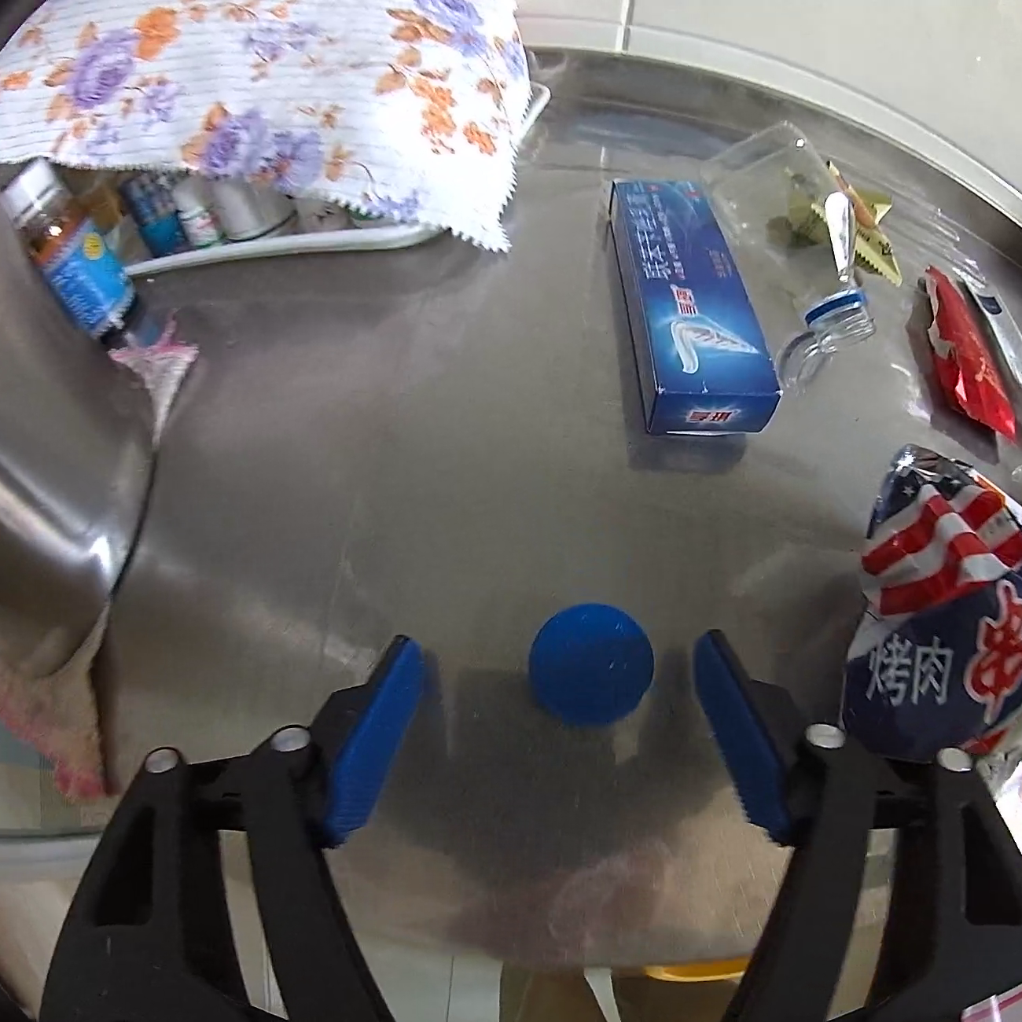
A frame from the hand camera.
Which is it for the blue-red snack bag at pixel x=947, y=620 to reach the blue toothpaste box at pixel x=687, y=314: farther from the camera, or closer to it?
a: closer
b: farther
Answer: b
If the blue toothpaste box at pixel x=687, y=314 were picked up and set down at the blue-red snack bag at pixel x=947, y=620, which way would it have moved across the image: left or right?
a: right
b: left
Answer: a
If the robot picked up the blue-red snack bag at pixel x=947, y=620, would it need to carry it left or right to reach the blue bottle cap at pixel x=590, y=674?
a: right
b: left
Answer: b
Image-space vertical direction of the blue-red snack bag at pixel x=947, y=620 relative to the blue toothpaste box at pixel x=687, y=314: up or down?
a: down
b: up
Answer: a
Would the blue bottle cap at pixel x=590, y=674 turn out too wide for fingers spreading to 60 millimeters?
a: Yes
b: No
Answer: b
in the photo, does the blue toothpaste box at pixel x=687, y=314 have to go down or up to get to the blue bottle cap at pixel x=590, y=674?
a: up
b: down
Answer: b
